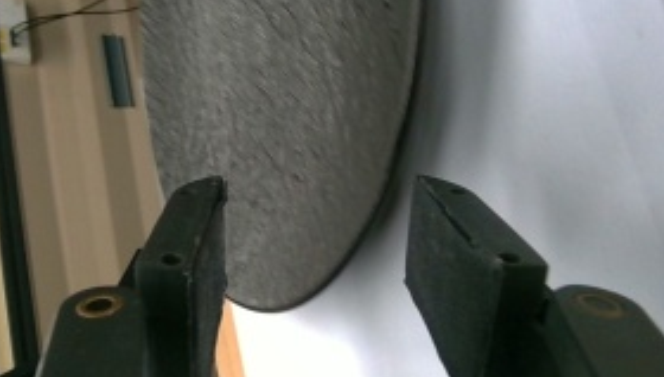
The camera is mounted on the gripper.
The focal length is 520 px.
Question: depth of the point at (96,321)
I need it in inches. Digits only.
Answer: 2.5

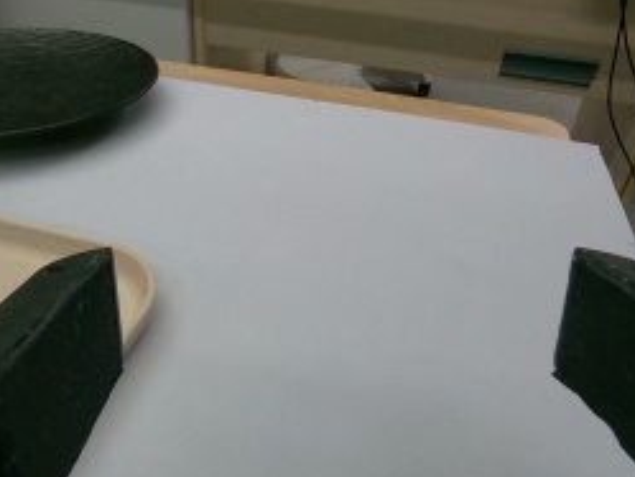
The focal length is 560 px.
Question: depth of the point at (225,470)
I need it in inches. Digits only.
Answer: 6.7

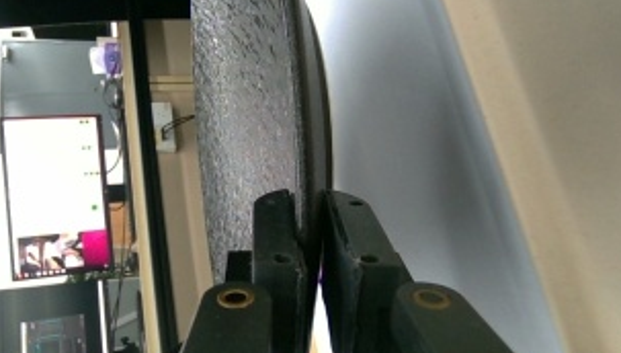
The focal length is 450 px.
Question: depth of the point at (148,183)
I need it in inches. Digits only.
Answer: 42.6

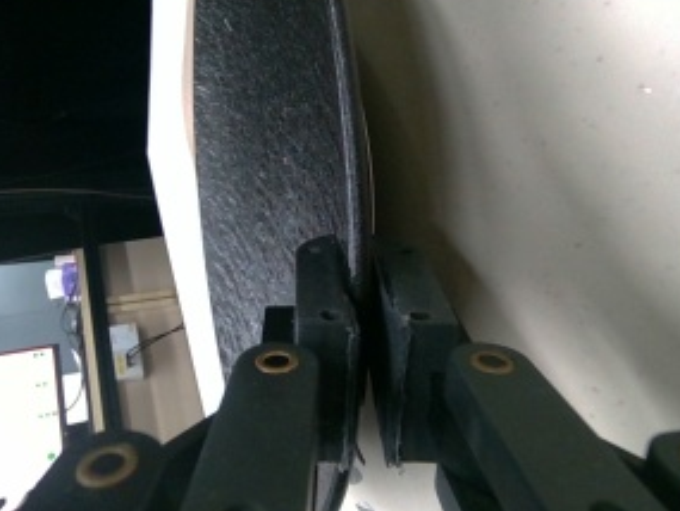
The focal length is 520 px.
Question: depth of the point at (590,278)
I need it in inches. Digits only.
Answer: 3.5

